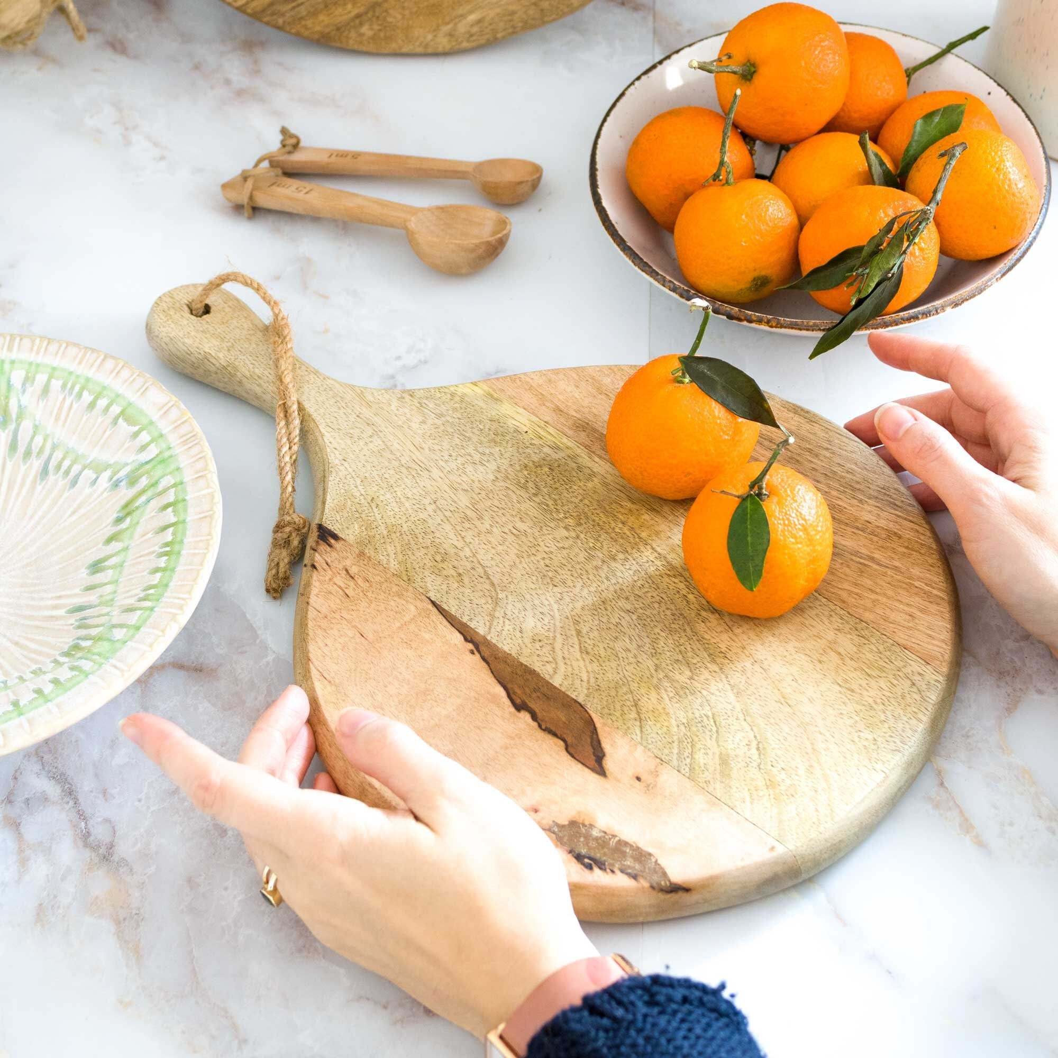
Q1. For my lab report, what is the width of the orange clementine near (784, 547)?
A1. around 5.6 cm

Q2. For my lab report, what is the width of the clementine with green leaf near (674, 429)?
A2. around 7.3 cm

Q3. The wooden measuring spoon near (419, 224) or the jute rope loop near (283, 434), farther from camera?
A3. the wooden measuring spoon

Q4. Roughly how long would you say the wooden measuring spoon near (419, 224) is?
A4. around 13.9 cm

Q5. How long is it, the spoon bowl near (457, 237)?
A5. around 4.9 cm

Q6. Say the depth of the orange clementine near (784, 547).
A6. around 56.1 cm

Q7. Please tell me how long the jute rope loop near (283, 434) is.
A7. around 12.6 cm

